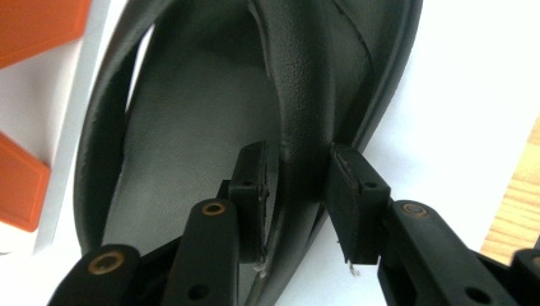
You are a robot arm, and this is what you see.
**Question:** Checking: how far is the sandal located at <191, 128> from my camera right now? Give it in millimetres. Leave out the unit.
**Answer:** 131

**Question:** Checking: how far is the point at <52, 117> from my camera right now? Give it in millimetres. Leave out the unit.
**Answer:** 144

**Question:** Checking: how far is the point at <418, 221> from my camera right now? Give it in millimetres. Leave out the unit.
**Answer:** 66

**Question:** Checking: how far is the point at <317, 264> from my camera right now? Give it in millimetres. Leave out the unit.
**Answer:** 147

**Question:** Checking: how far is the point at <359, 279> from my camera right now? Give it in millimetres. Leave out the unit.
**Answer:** 145

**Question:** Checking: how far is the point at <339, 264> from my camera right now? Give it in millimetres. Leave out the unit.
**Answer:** 146

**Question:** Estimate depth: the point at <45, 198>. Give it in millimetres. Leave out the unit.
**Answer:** 148

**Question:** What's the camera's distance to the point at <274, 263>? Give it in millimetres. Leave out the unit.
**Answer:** 94

